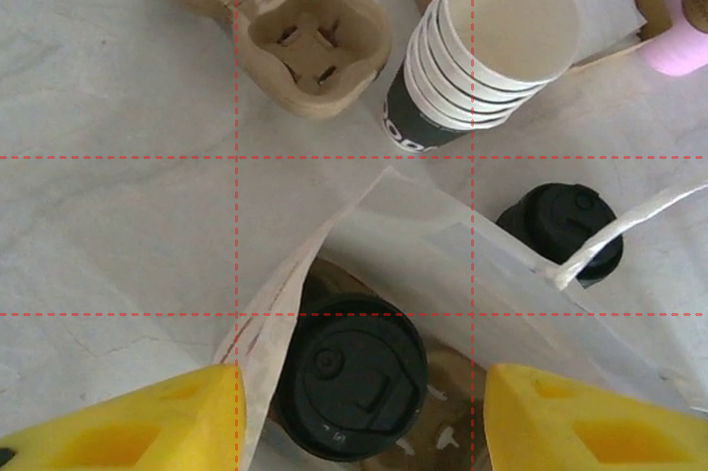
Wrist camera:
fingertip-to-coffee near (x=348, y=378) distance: 19 cm
